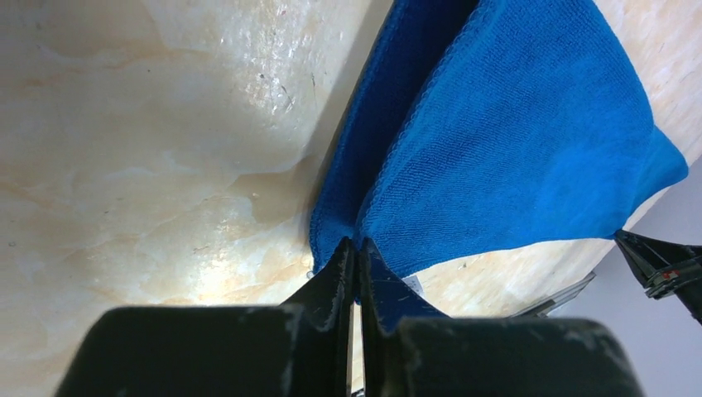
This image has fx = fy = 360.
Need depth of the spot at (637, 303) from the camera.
Approx. 74.5 centimetres.
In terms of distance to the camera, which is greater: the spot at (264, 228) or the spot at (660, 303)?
The spot at (660, 303).
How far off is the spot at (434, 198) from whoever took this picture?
Approx. 18.7 centimetres.
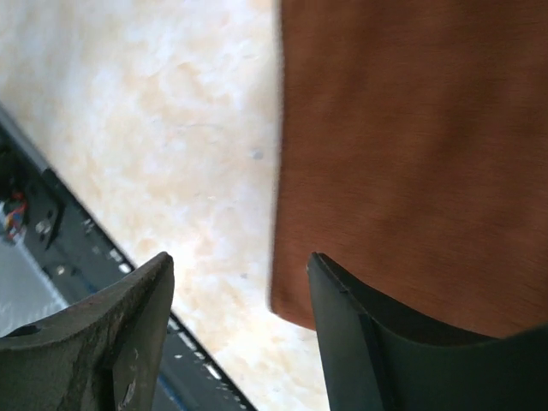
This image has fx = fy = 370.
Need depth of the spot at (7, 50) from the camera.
Approx. 37.4 centimetres.
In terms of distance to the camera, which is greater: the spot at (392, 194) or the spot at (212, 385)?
The spot at (212, 385).
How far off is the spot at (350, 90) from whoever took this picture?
Approx. 20.4 centimetres.
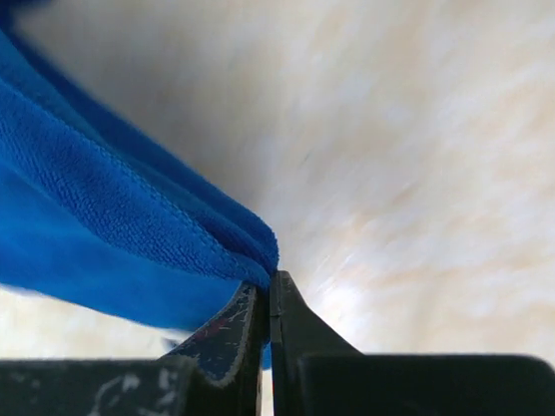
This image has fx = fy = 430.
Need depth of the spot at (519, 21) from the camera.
Approx. 29.1 centimetres.
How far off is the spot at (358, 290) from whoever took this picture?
Approx. 30.1 centimetres.
